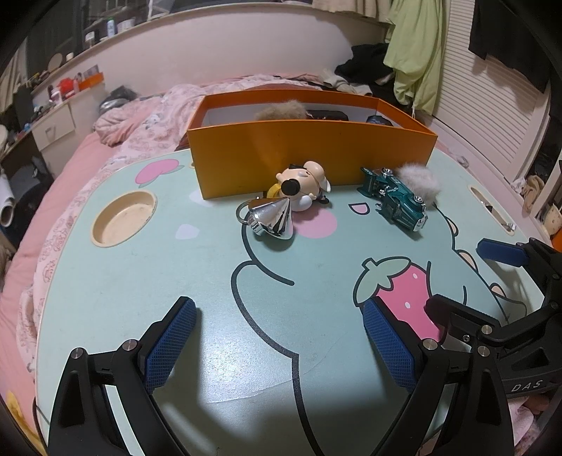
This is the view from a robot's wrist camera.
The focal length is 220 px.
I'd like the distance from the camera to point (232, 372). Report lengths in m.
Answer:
Point (232, 372) sits about 0.091 metres away.
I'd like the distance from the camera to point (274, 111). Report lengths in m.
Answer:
Point (274, 111) sits about 0.182 metres away.
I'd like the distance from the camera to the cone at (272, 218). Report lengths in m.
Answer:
The cone at (272, 218) sits about 0.132 metres away.
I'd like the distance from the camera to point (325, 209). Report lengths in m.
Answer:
Point (325, 209) sits about 0.172 metres away.
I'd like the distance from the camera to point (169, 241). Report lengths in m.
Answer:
Point (169, 241) sits about 0.146 metres away.
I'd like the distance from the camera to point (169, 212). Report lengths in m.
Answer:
Point (169, 212) sits about 0.167 metres away.
